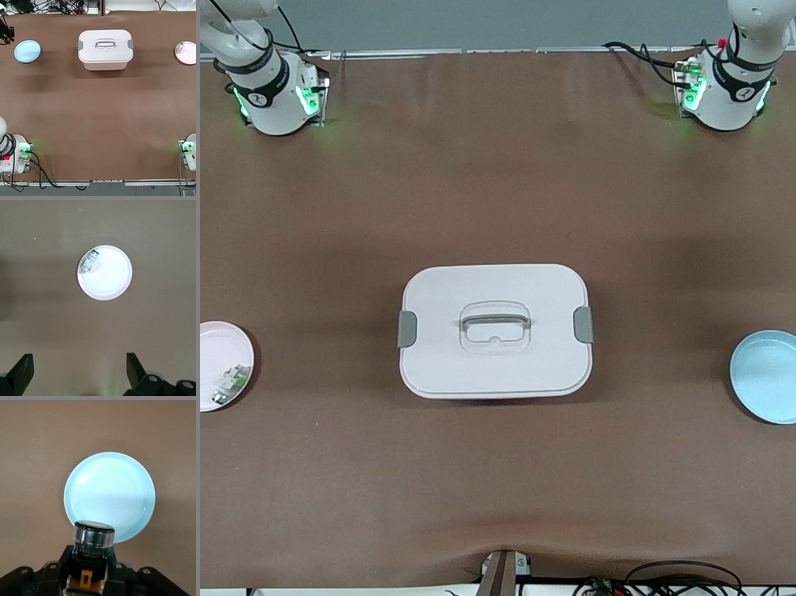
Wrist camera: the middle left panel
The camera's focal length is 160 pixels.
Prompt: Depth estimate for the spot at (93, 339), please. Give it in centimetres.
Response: 61.9 centimetres

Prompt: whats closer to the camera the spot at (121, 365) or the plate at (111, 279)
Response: The plate at (111, 279)

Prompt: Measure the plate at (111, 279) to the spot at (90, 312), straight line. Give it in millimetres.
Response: 145 millimetres

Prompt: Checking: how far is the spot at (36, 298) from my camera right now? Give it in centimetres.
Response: 55.0 centimetres

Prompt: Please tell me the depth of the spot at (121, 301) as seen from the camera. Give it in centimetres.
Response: 58.4 centimetres

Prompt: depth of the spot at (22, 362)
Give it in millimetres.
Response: 126 millimetres

